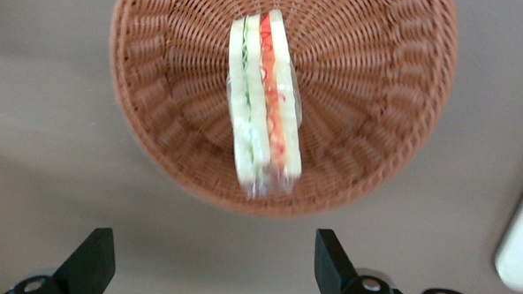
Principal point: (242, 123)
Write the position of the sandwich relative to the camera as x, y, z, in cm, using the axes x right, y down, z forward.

(1.5, -1.5, 26.0)

